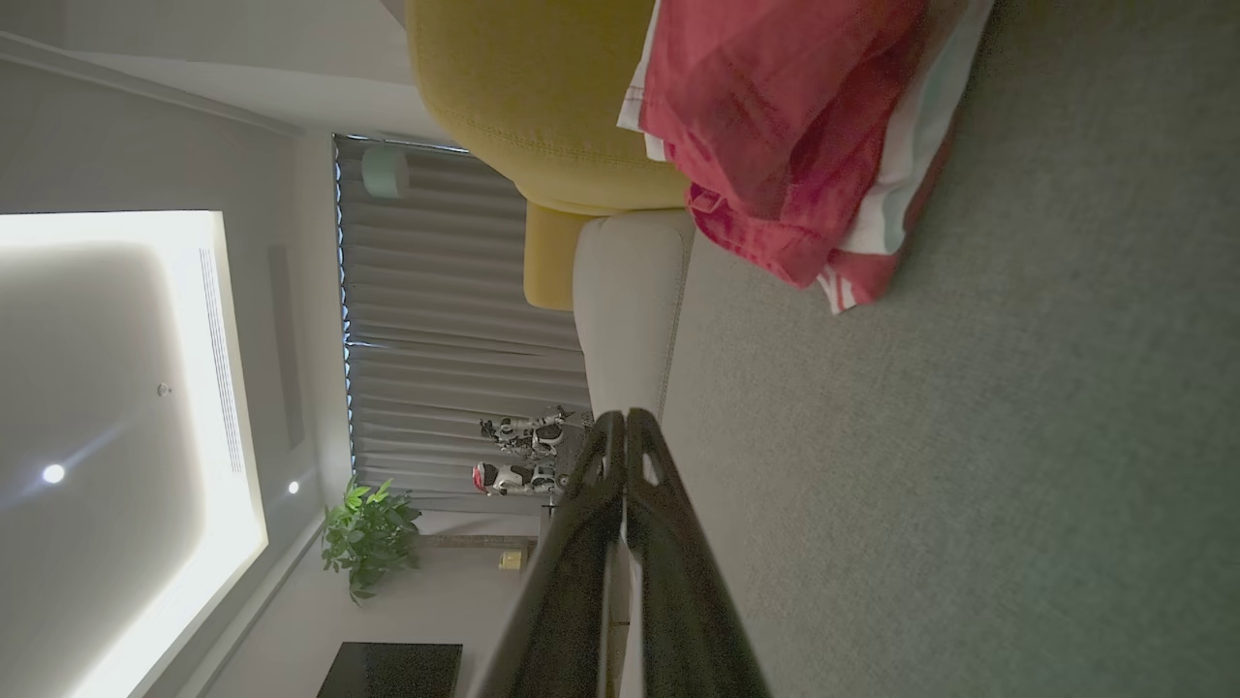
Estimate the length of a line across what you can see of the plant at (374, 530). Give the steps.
Actual size ≈ 71.4 cm
Edge pixels: (333, 568), (410, 498)
Apparent size = √((410 - 333)² + (568 - 498)²) = 104 px
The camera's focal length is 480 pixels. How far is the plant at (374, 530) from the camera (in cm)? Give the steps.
Distance from the camera = focal length · actual size / apparent size = 480 · 71.4 / 104 = 329.5 cm
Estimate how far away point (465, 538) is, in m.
3.656
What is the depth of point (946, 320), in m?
0.143
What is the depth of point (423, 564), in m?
3.546
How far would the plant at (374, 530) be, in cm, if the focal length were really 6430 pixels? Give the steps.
Distance from the camera = focal length · actual size / apparent size = 6430 · 71.4 / 104 = 4414.4 cm
